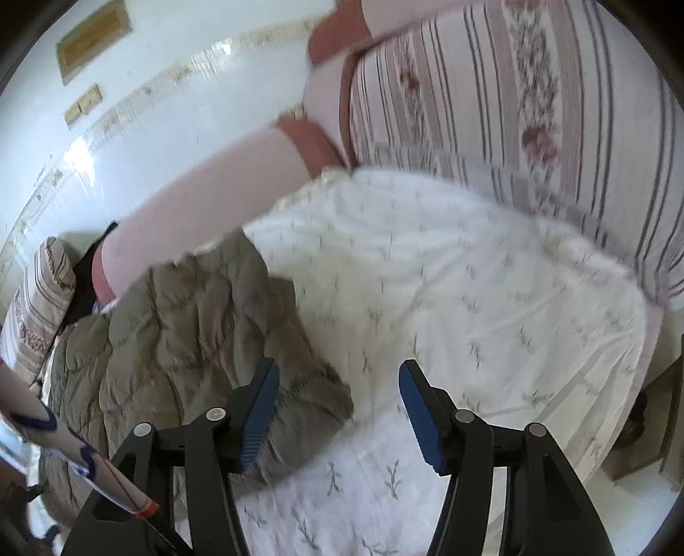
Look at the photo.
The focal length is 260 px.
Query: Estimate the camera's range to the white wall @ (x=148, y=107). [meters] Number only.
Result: 0.528
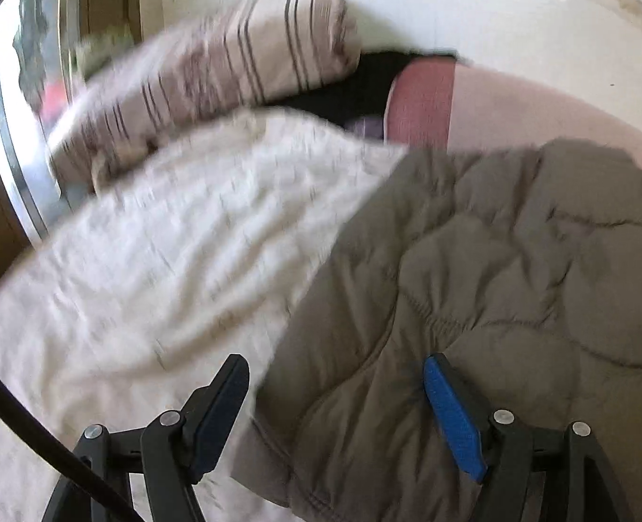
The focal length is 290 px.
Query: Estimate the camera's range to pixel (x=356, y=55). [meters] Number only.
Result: 0.389
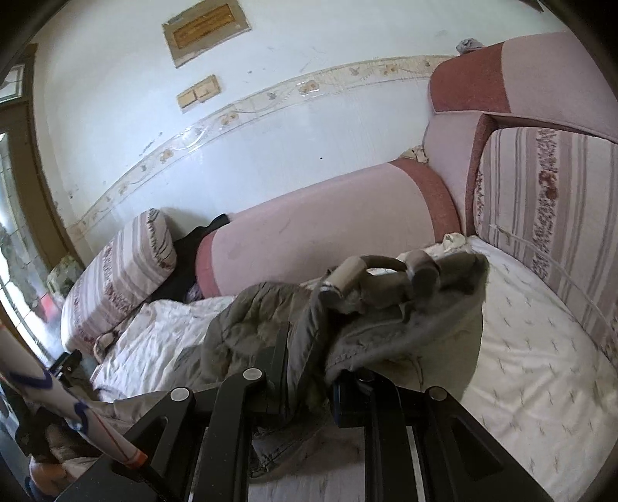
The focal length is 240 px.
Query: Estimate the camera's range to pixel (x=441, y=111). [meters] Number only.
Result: 0.584
